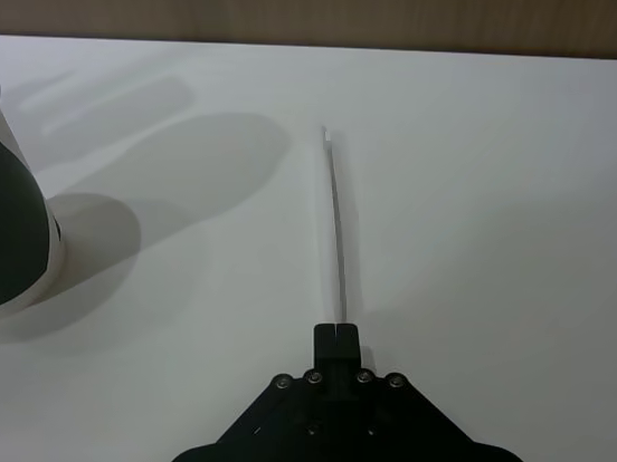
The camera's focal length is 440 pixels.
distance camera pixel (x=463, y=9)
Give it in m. 0.327
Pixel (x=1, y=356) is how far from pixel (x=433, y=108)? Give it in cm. 27.6
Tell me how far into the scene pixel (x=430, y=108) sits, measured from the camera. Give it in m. 0.293
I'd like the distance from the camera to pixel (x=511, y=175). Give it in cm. 24.7
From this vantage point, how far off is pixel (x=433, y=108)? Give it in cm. 29.3
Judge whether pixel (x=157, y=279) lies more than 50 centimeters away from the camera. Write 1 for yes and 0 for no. 0
